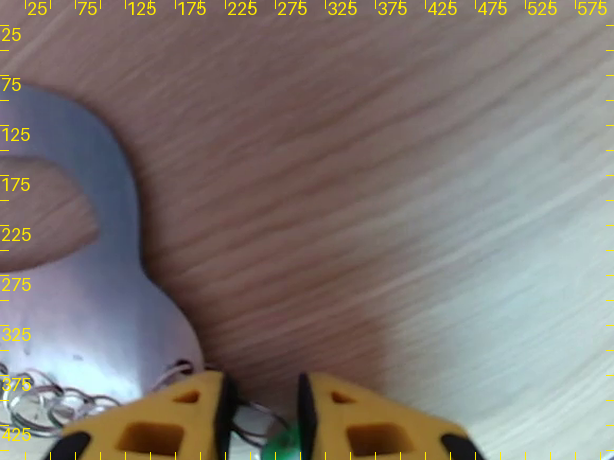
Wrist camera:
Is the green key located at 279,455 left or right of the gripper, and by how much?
Right 0.1 cm.
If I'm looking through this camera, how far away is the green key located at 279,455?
8.4 cm.
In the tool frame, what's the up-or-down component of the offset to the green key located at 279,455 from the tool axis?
Down 1.1 cm.
